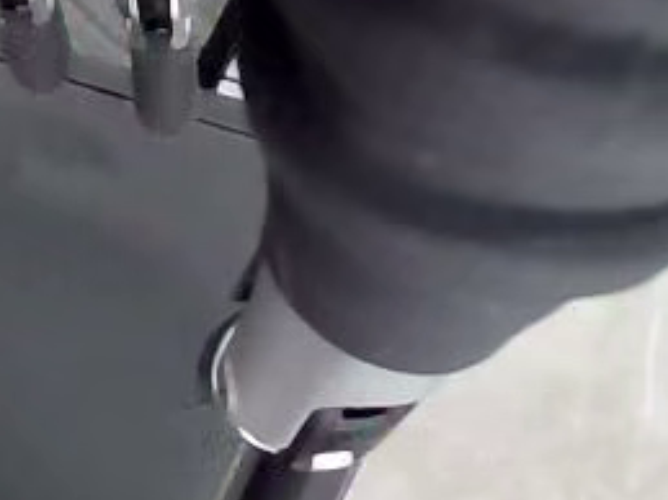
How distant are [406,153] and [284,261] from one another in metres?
0.025

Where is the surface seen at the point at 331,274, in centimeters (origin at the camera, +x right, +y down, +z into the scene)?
(-0.1, 0.2, 6.9)

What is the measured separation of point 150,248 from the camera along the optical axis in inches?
12.90

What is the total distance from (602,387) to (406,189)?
0.676 ft

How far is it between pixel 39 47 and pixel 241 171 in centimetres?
17.7

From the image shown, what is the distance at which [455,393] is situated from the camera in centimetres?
25.9

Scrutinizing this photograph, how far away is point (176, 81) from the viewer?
0.481 feet

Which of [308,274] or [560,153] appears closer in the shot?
[560,153]

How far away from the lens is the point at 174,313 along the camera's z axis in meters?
0.312

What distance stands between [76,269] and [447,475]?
184 millimetres

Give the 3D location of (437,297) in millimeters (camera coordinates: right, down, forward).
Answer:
(8, 4, 66)

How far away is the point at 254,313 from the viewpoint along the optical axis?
3.61 inches

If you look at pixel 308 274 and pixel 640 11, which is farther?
pixel 308 274

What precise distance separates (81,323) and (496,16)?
12.30 inches

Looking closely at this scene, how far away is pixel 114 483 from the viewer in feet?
0.977

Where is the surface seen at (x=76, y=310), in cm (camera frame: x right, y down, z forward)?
(-11.3, 2.7, 33.3)

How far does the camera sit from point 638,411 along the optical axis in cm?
23.9

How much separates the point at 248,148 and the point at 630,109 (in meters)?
0.283

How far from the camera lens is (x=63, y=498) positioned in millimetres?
304

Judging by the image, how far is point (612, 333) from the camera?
0.813ft
